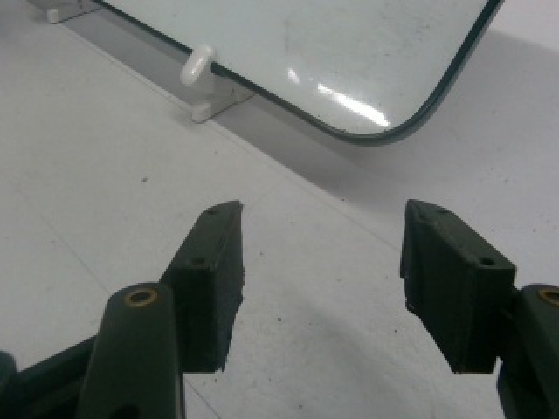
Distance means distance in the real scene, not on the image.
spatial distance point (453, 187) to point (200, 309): 15 cm
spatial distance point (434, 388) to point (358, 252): 6 cm
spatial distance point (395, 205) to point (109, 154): 15 cm
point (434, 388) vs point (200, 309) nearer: point (200, 309)
